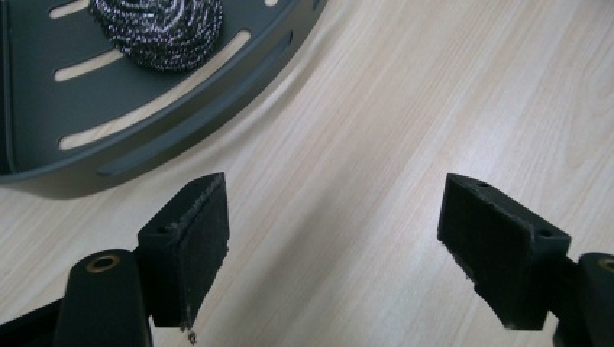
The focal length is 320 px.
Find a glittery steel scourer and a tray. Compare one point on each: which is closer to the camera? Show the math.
Glittery steel scourer: pixel (160, 33), depth ≈ 14.2 cm
Tray: pixel (44, 101), depth ≈ 16.8 cm
Depths: 14.2 < 16.8
Closer to the camera: glittery steel scourer
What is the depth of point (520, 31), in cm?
19.2
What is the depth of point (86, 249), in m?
0.152
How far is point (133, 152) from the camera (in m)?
0.140
